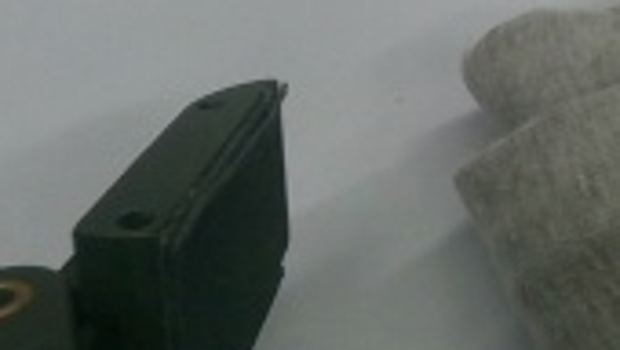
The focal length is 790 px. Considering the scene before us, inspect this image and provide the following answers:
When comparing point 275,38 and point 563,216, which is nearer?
point 563,216

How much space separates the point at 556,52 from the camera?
93 mm

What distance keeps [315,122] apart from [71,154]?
0.129 ft

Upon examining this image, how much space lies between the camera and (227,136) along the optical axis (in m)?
0.086

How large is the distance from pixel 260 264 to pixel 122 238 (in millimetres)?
26

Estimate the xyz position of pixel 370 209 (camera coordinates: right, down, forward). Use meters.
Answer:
(0.010, 0.006, 0.131)

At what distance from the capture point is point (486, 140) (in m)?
0.135

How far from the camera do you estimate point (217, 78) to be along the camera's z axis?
142 mm

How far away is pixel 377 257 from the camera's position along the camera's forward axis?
12.7 cm

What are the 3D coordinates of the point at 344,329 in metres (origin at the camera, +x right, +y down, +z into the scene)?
(0.006, 0.023, 0.123)

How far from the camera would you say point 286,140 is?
0.137m

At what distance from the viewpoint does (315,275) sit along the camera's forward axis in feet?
0.415

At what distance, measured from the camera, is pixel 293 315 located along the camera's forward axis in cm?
12.4

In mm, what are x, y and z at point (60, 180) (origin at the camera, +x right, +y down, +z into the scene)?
(-38, 0, 136)

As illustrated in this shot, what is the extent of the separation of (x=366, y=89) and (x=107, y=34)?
0.154 feet

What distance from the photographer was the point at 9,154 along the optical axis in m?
0.139

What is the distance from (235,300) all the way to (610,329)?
41 millimetres

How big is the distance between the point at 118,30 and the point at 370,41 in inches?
1.75

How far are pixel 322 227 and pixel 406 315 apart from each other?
1.9cm
